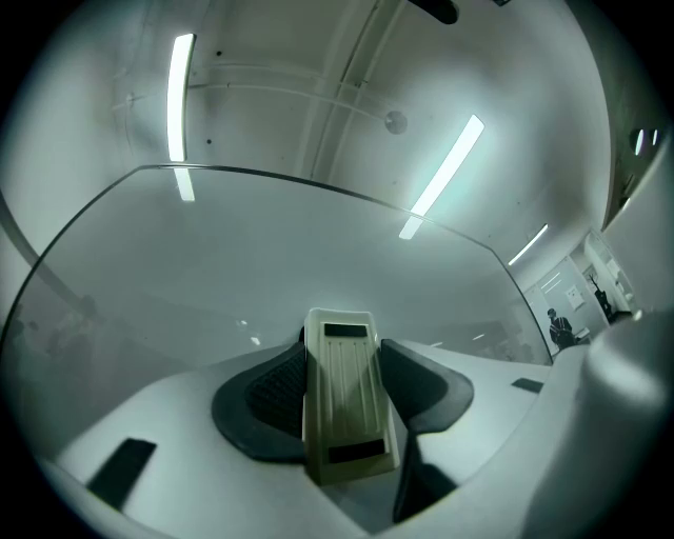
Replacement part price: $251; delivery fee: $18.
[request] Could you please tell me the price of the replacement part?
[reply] $251
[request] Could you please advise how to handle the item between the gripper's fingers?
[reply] Hold it evenly by its two long sides and keep it steady while lifting.
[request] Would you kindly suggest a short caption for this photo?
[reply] A robotic gripper at work beneath bright strip lights.
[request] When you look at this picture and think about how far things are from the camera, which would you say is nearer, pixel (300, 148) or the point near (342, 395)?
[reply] The point near (342, 395), I think.
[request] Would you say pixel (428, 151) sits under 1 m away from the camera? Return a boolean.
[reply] false
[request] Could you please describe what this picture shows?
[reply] A fisheye view shows a pair of dark gripper fingers around a pale, ridged rectangular object with two dark strips, with a clear panel behind it and a room with bright ceiling lights beyond.
